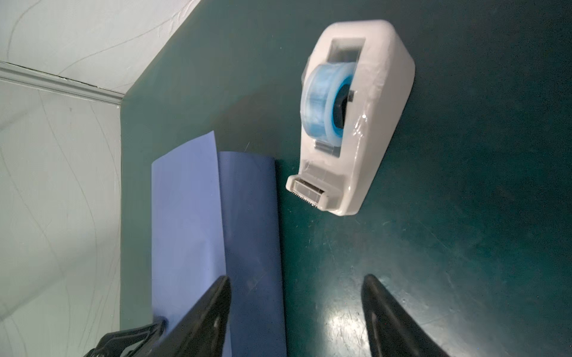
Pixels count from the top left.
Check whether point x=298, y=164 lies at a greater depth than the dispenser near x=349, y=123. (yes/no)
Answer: yes
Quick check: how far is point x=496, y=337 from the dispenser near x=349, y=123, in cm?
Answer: 13.8 cm
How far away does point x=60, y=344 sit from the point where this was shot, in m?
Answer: 0.506 m
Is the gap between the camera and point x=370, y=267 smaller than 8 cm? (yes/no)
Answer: no
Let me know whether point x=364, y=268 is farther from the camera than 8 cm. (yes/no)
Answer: yes
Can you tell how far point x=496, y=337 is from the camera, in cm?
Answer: 11.0 cm
